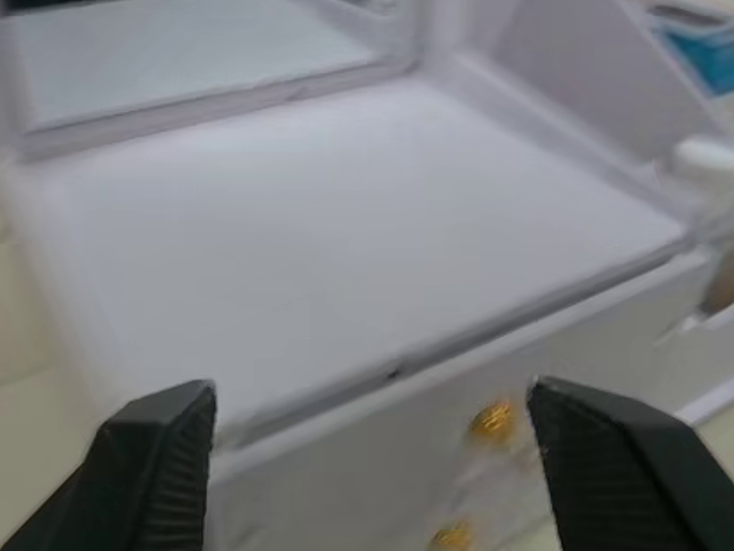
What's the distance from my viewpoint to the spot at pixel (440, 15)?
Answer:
25.3cm.
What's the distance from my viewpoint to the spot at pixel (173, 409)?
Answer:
8.0cm.
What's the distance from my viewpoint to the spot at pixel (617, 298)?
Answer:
18.7cm.
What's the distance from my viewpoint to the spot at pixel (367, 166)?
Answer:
22.2cm.
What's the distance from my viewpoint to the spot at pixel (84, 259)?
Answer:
18.1cm.
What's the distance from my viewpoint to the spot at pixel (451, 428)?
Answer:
16.9cm.
